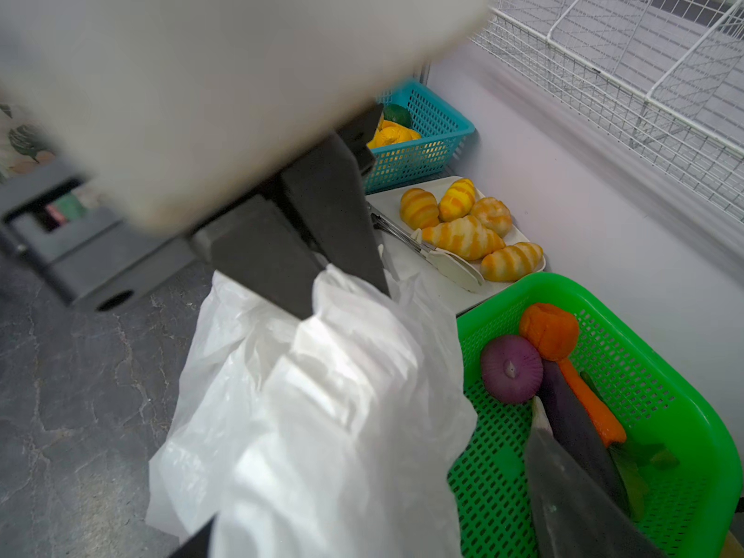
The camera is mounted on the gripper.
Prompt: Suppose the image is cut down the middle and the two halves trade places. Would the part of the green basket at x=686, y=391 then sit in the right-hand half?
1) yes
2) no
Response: 2

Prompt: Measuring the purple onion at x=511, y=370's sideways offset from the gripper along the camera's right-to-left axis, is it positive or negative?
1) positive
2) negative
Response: 2

